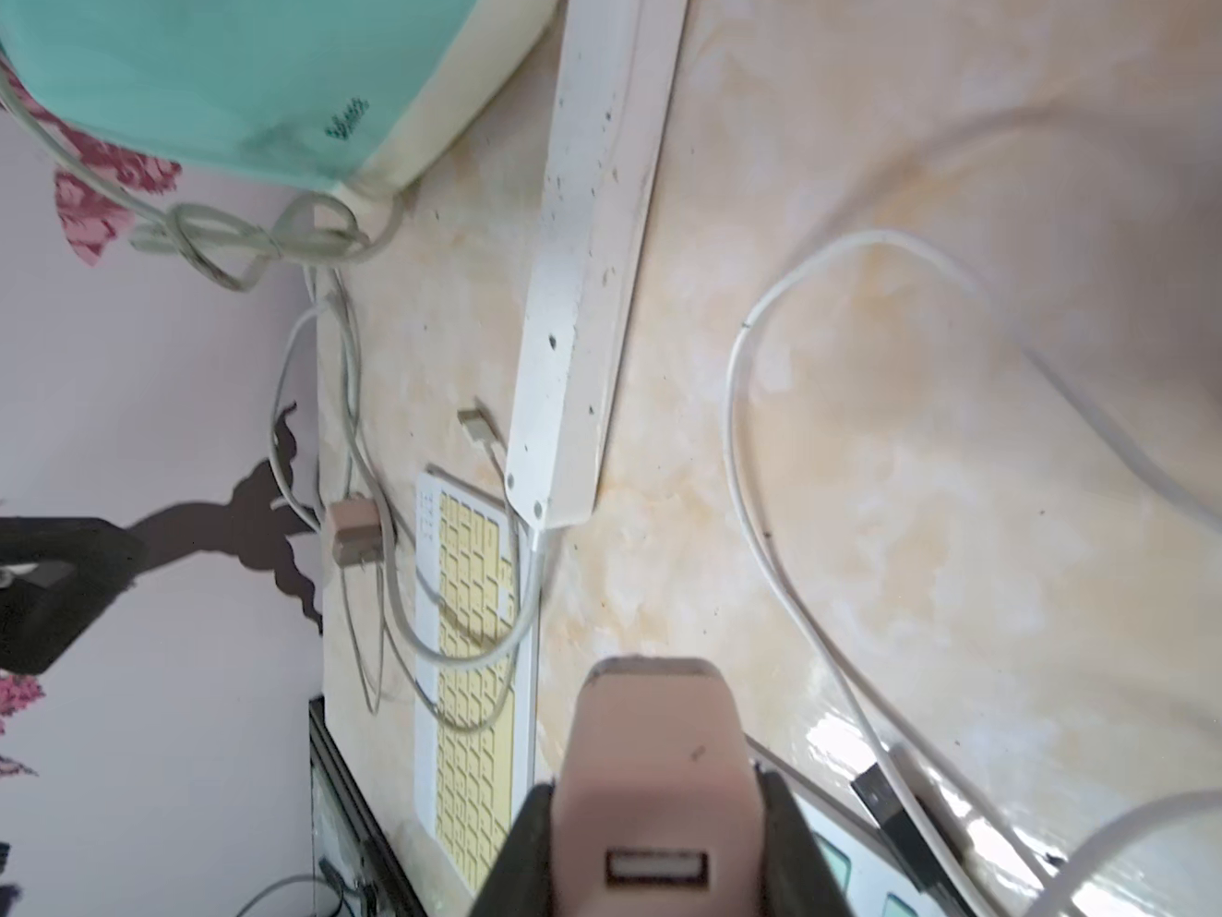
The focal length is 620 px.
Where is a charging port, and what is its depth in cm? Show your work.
Location: (632, 865)
Opposite edges: (606, 867), (708, 869)
Size in pixels = √((708 − 606)² + (869 − 867)²) = 102 px
True size ≈ 1.2 cm
Depth = focal length × true size / size in pixels = 620 × 1.2 / 102 = 7.3 cm
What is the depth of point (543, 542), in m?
0.290
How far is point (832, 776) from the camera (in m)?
0.198
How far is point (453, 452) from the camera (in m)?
0.395
